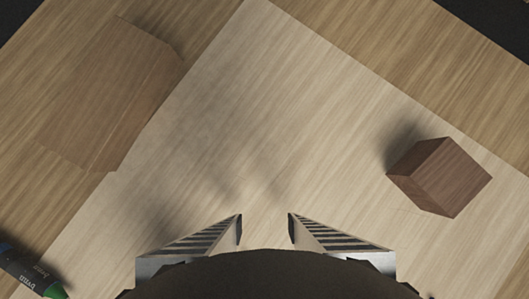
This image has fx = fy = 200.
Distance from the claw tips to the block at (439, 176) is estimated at 13 centimetres.
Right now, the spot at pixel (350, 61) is 16 centimetres from the gripper tips.
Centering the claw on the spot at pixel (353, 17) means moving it 8 centimetres right and 18 centimetres up.
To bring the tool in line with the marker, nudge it left.
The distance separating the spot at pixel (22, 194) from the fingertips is 21 centimetres.
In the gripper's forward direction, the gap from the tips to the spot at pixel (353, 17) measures 3 centimetres.
